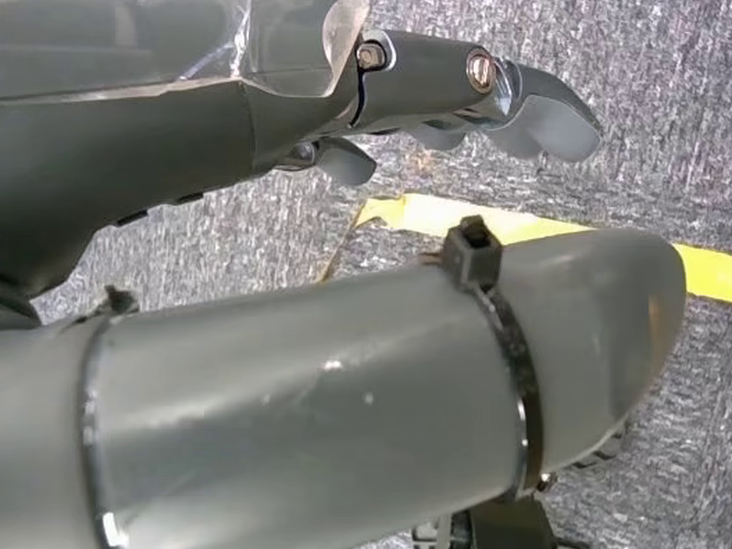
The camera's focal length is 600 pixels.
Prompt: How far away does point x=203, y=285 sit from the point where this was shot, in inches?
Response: ~36.0 in

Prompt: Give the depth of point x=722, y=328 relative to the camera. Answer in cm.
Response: ~51.7 cm

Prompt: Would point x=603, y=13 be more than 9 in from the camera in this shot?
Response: yes

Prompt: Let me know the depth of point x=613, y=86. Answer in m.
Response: ~0.567 m

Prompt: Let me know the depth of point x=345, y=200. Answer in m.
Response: ~0.756 m

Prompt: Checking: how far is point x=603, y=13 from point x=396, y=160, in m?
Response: ~0.271 m

